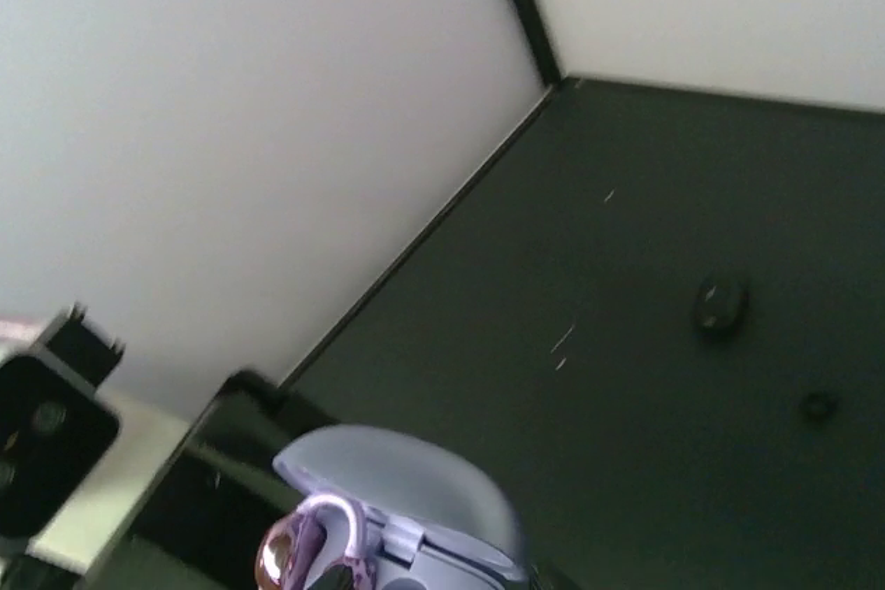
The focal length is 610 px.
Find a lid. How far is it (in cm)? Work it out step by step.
Location: (372, 464)
Edges: (299, 438), (520, 533)
Span in pixels = √((520 - 299)² + (533 - 438)²) = 241 px
Real span ≈ 5.4 cm
Depth = focal length · real span / span in pixels = 610 · 5.4 / 241 = 13.7 cm
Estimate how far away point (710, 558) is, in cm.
43.5
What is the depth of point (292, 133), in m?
0.713
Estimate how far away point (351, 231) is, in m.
0.808
